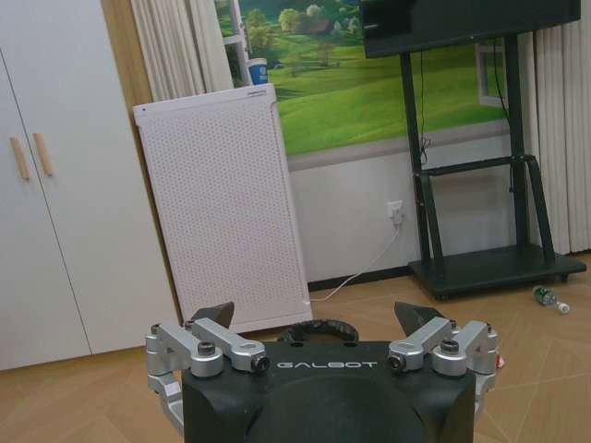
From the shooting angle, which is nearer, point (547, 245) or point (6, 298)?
point (6, 298)

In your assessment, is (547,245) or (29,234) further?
(547,245)

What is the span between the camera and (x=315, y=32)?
182.0 cm

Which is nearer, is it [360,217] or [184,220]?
[184,220]

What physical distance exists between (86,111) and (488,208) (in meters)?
2.01

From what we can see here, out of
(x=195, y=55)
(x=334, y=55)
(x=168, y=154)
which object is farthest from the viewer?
(x=334, y=55)

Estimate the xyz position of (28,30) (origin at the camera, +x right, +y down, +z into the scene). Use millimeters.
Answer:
(-991, -722, 1331)

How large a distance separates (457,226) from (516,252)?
1.040 feet

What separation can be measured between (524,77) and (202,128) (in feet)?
5.23

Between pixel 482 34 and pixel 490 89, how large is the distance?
37.1cm

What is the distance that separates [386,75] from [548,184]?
1001 mm

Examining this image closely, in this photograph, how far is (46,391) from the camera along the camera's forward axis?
4.812 ft

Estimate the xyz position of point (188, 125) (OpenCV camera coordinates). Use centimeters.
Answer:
(-42.2, -39.2, 141.3)

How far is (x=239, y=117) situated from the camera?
4.637 feet

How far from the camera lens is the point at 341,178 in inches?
77.23

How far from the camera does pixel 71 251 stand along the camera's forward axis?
58.26 inches

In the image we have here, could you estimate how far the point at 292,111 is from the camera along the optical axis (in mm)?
1886

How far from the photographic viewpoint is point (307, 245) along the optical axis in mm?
2008

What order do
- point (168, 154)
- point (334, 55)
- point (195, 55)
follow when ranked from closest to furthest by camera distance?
point (168, 154) < point (195, 55) < point (334, 55)

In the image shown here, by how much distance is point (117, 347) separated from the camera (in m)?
1.57

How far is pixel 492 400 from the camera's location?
3.319 feet

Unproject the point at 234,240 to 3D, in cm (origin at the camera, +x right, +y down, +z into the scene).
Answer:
(-26.1, 5.7, 150.6)

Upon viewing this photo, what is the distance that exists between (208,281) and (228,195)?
38.0 cm
